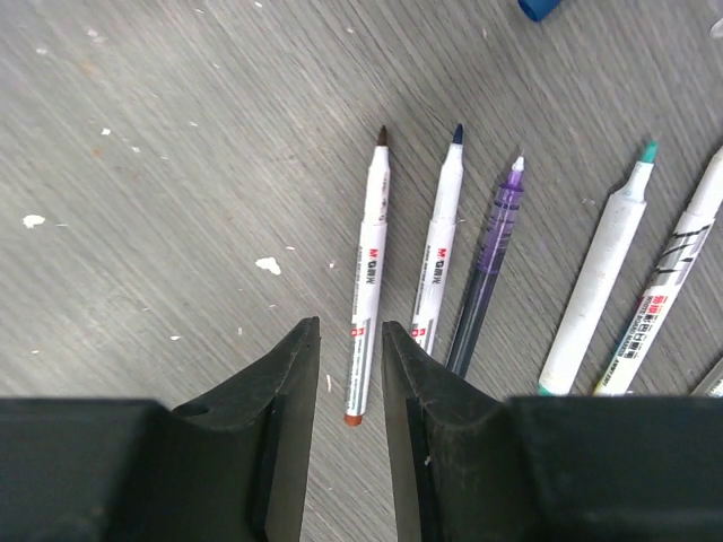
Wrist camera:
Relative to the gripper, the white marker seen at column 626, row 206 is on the right.
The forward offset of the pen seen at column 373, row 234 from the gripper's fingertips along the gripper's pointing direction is 4.0 cm.
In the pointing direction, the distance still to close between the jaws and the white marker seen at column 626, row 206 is 3.9 cm.
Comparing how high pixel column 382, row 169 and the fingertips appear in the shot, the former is higher.
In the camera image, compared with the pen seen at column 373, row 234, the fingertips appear lower.
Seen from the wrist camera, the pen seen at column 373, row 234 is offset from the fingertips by 0.9 cm to the right.
